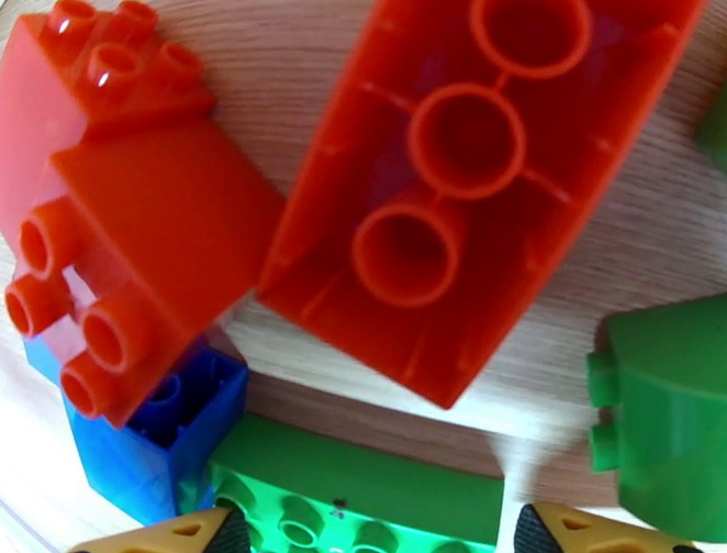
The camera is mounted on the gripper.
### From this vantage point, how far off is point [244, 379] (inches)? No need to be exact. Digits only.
4

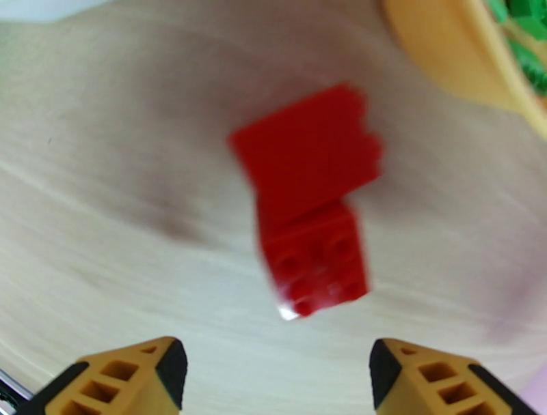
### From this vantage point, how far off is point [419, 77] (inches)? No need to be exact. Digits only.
4

